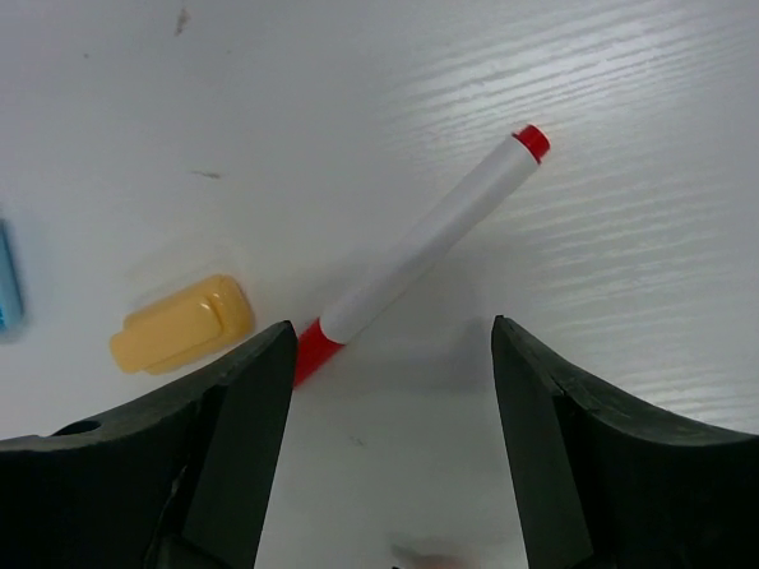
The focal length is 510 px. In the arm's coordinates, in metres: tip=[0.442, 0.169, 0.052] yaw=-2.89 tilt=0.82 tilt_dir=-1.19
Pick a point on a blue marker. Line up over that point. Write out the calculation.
Blue marker: pixel (9, 288)
Where the gripper would land: (404, 319)
Error right in the picture: about -0.146 m
Error up in the picture: about 0.011 m
Picture right, in the arm's axes = (cos(yaw), sin(yaw)) = (cos(-2.89), sin(-2.89)) = (-0.969, -0.249)
Picture up, in the arm's axes = (-sin(yaw), cos(yaw)) = (0.249, -0.969)
Move = error right * picture right + error up * picture up = -0.146 * (-0.969, -0.249) + 0.011 * (0.249, -0.969) = (0.144, 0.026) m
Goal = tip + move = (0.442, 0.169) + (0.144, 0.026) = (0.586, 0.195) m
Distance to move = sqrt(0.144^2 + 0.026^2) = 0.146 m
Lined up to begin with (within 0.02 m)? 0.146 >= 0.02, so no
